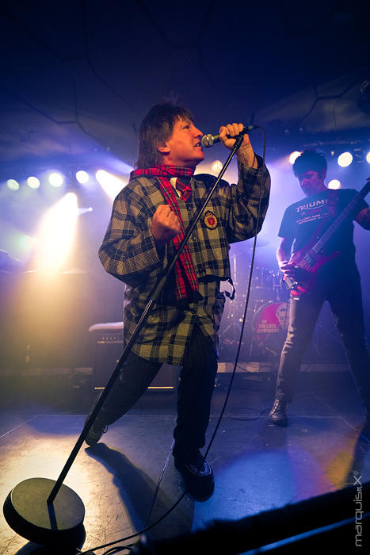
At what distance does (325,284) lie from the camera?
2314 millimetres

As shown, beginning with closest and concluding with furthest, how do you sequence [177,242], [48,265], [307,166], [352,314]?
[177,242]
[352,314]
[307,166]
[48,265]

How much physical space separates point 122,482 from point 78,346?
333 centimetres

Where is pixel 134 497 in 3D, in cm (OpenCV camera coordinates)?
(-25, 109, 136)

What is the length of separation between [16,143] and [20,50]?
2.10 m

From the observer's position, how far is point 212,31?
279cm

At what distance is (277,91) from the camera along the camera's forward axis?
3666mm

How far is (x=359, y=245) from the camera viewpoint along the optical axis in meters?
5.07

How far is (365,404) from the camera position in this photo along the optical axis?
2.11 m

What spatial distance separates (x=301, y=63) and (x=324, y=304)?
3.42 m

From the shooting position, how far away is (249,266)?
502 centimetres

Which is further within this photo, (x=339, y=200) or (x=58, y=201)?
(x=58, y=201)

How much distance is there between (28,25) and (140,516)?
4031 mm

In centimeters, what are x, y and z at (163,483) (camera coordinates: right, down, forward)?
(-12, 111, 148)

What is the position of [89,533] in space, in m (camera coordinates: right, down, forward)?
(-0.39, 1.04, 1.12)

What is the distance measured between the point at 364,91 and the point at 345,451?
12.3ft

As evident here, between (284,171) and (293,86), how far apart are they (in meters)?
1.84

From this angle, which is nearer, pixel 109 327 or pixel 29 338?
pixel 109 327

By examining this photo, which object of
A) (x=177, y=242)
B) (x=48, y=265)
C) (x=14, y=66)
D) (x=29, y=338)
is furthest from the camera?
(x=48, y=265)

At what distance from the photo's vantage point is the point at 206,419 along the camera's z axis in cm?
143

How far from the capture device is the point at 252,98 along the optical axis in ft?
12.4

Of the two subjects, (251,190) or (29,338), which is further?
(29,338)

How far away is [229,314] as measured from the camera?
464 centimetres
